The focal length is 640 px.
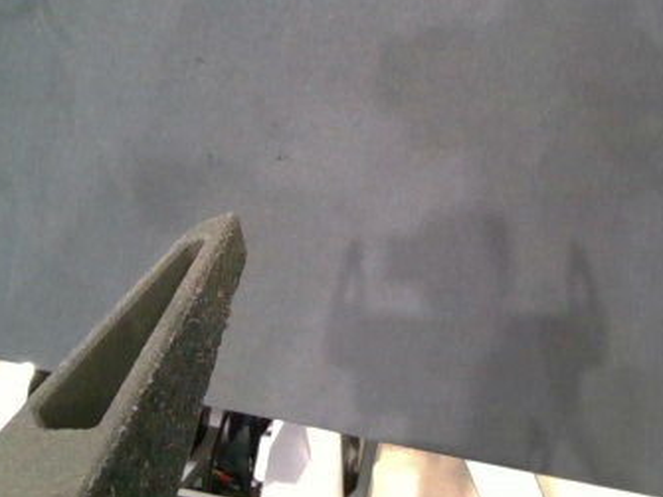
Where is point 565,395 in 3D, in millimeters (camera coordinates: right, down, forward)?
(113, 71, 297)

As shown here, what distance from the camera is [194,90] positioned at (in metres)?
0.317

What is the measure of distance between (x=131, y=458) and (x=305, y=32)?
0.257 metres

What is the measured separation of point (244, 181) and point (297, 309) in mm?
66

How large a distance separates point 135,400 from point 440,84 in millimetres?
245

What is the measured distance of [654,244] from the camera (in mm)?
285

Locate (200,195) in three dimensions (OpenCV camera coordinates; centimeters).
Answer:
(-6.0, -2.5, 32.0)

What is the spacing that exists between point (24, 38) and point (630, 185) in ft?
0.963

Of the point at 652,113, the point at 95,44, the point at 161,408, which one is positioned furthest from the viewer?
the point at 95,44

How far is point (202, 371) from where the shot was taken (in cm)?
11.0

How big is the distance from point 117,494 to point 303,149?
242 mm

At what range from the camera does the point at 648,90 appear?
28.1cm

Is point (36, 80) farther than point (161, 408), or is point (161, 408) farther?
point (36, 80)

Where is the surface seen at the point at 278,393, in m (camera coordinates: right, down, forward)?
(-0.025, 0.071, 0.320)

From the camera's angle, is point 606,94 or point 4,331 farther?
point 4,331

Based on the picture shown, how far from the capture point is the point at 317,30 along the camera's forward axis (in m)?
0.305

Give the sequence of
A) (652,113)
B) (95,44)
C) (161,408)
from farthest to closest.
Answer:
1. (95,44)
2. (652,113)
3. (161,408)

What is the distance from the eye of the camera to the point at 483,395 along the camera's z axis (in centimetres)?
30.3

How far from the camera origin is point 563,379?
296mm

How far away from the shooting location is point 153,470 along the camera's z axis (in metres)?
0.090

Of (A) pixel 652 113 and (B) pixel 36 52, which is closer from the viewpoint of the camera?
(A) pixel 652 113

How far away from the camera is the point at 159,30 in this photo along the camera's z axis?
31.8 centimetres

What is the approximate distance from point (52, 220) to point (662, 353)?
30.0cm
